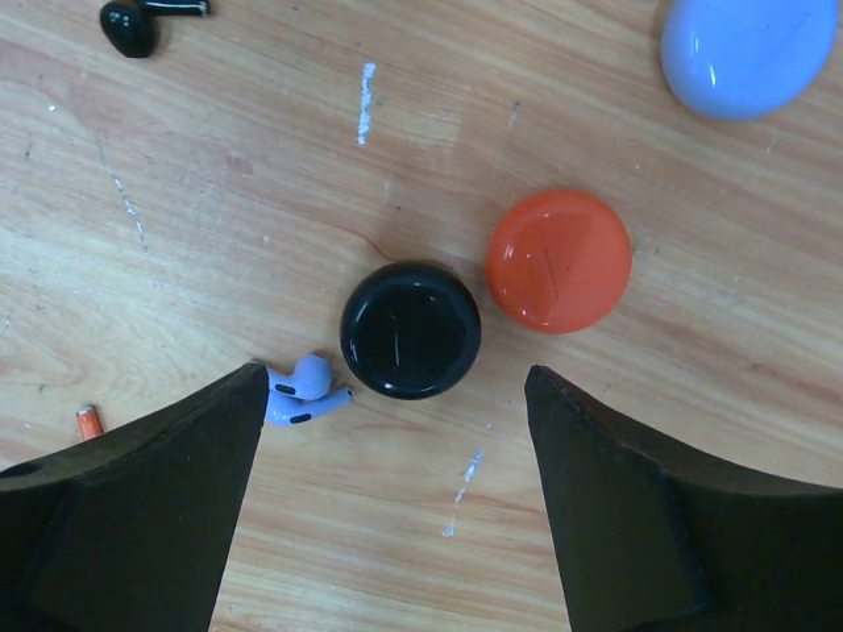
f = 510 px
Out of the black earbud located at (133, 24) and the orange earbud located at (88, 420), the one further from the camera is the orange earbud.
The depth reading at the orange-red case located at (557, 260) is 167 millimetres.
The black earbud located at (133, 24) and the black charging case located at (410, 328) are 127 millimetres apart.
